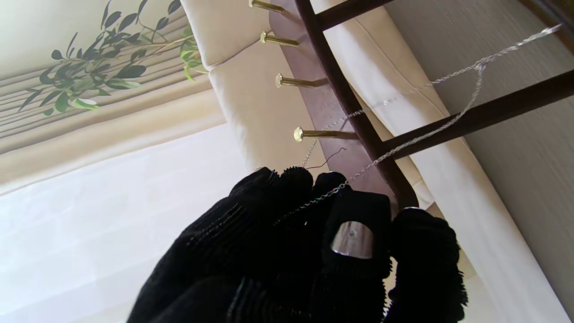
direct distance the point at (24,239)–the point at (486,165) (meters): 0.625
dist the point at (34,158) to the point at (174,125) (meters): 0.227
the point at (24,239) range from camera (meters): 0.342
